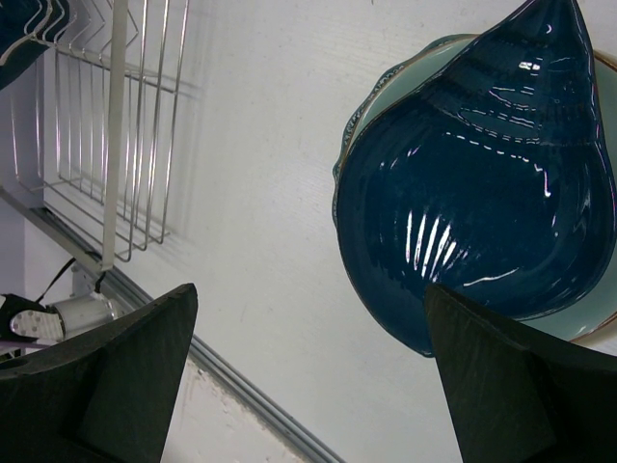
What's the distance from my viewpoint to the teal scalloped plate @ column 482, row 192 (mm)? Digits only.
222
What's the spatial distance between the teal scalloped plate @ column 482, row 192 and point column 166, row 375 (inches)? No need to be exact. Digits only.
8
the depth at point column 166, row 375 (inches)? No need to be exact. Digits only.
5
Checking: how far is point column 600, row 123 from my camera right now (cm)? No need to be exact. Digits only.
18
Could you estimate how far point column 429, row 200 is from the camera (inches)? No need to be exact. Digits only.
9
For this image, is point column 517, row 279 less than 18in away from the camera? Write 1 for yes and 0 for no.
1
